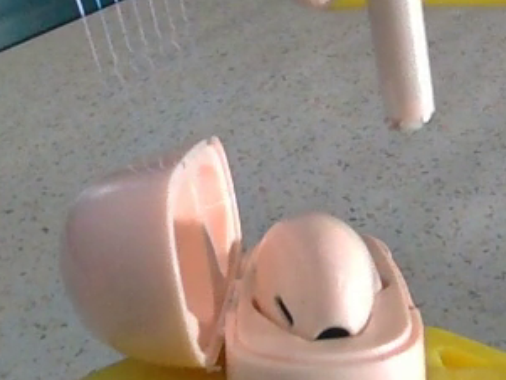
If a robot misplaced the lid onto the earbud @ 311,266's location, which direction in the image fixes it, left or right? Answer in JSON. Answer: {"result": "left"}
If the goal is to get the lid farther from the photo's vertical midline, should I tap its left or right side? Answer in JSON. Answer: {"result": "right"}
